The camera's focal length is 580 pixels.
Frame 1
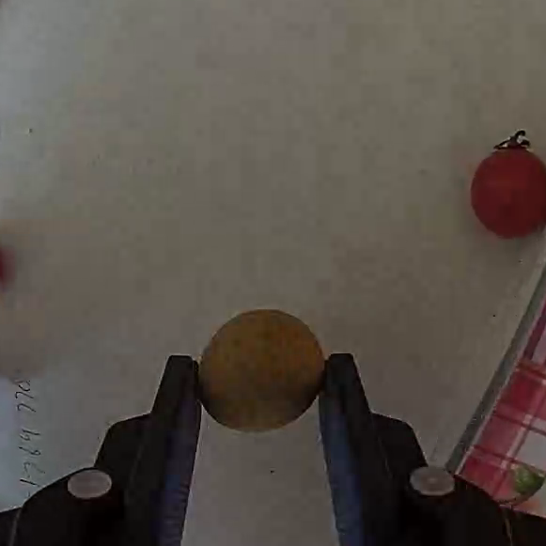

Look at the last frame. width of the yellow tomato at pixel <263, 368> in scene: 0.025m
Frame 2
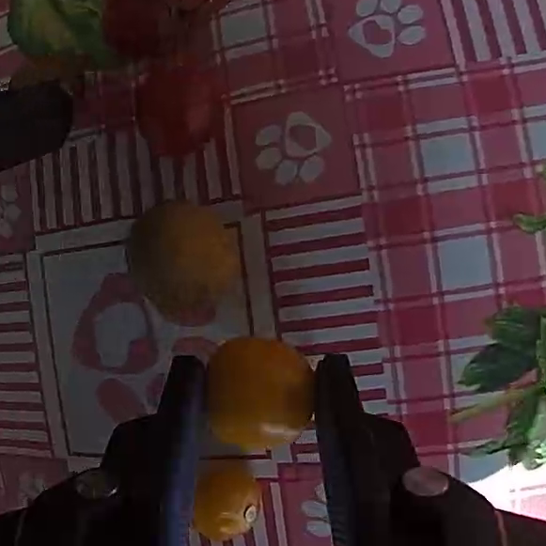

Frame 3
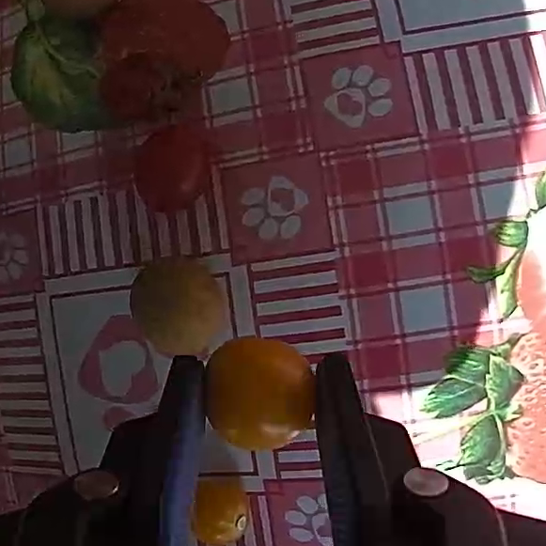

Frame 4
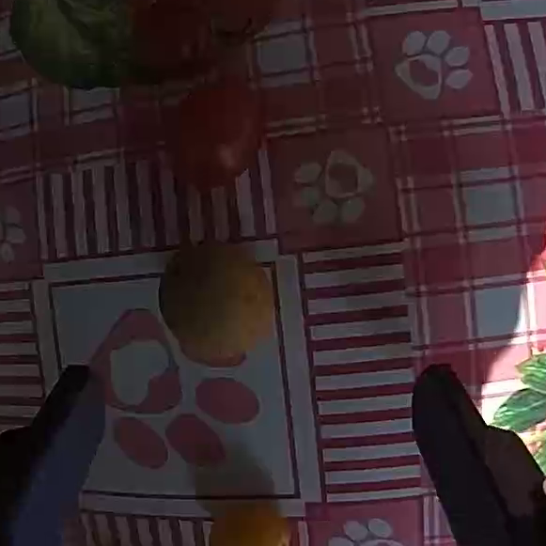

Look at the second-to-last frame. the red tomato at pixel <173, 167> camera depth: 0.158m
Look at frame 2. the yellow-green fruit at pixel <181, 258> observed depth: 0.129m
